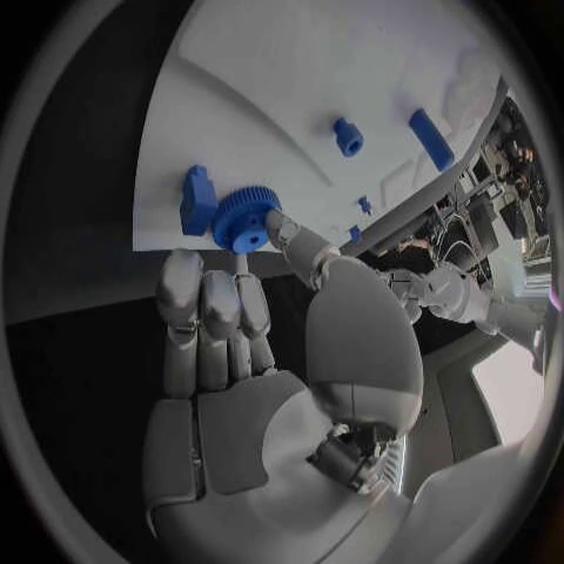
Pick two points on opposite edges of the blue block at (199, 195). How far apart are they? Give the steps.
True size ≈ 3.1 cm
Edge pixels: (195, 235), (203, 166)
Size in pixels = √((203 − 195)² + (235 − 166)²) = 69 px
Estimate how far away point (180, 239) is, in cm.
11.4
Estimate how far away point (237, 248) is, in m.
0.120
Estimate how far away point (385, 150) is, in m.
0.102
